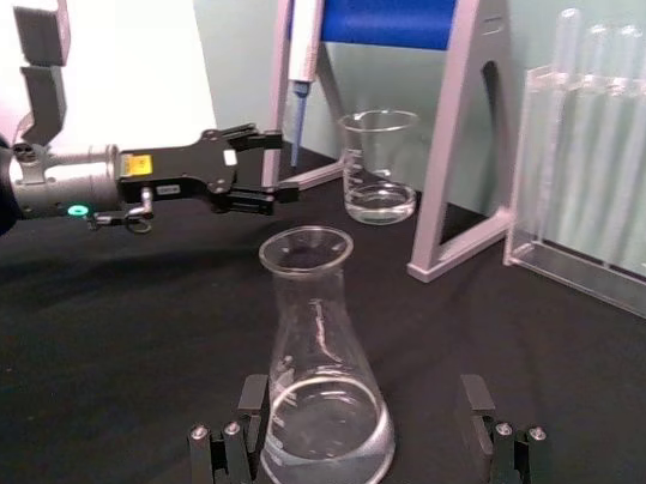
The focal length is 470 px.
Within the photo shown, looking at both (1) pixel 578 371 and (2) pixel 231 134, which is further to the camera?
(2) pixel 231 134

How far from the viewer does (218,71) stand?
1.063m

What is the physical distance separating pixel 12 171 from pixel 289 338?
276mm

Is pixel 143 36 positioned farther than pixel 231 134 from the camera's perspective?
Yes

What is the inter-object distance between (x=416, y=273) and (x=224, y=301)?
0.186 metres

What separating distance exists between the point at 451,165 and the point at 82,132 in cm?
89.3

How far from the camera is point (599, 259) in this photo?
0.459 meters

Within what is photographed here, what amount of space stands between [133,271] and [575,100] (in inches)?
18.87

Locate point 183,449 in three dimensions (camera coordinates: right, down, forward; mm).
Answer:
(-90, 136, 310)

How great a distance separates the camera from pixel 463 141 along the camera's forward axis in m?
0.562

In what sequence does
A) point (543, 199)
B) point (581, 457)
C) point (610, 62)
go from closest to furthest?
point (581, 457) → point (610, 62) → point (543, 199)

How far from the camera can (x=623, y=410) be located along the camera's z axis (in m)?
0.304

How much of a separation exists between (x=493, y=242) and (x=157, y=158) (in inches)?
13.59

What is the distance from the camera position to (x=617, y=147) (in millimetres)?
411

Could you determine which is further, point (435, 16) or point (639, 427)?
point (435, 16)

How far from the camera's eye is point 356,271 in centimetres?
48.1

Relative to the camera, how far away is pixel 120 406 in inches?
13.71

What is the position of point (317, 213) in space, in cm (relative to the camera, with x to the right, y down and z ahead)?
(-0.7, -3.6, 60.6)

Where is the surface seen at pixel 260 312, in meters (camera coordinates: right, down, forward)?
(-0.056, 0.064, 0.434)

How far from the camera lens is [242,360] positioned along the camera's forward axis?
38.0cm

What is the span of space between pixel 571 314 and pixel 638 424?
11.3cm

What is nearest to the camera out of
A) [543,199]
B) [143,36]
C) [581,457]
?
[581,457]

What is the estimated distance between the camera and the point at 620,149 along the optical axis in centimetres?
40.9
